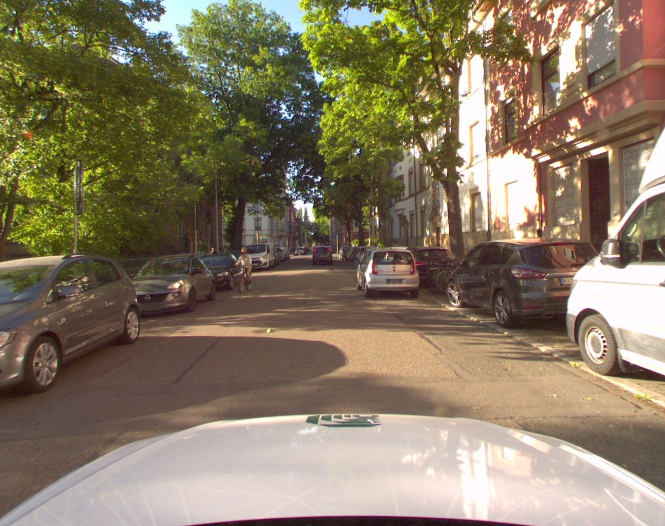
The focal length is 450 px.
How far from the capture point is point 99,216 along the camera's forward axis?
15.9 metres

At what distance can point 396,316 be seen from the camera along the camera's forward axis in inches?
388

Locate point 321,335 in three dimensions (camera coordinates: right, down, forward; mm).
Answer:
(-190, 1226, 7757)

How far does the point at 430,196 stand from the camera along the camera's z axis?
28.0m

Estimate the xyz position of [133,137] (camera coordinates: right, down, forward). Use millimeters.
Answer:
(-4143, -2578, 9208)

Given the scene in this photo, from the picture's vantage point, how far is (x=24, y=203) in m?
11.1

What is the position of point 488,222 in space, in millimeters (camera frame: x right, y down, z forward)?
(6478, -1691, 18400)

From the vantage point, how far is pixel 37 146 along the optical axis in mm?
8234

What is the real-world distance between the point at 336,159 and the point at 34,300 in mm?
27514

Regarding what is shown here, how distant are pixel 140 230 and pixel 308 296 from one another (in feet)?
27.0

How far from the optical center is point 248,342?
24.2 feet

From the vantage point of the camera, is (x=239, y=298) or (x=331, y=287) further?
(x=331, y=287)

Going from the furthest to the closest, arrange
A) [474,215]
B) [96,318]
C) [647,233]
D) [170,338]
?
[474,215], [170,338], [96,318], [647,233]

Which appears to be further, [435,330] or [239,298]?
[239,298]

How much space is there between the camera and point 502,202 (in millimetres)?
17144

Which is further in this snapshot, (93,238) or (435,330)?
(93,238)

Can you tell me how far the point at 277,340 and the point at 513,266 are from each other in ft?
14.4

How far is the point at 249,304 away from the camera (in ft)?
40.7

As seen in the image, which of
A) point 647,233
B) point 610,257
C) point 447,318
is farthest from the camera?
point 447,318

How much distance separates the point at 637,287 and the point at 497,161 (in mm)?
13992

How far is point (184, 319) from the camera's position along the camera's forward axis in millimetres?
10202

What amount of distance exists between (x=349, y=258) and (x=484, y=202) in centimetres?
2898

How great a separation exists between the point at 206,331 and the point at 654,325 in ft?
22.8
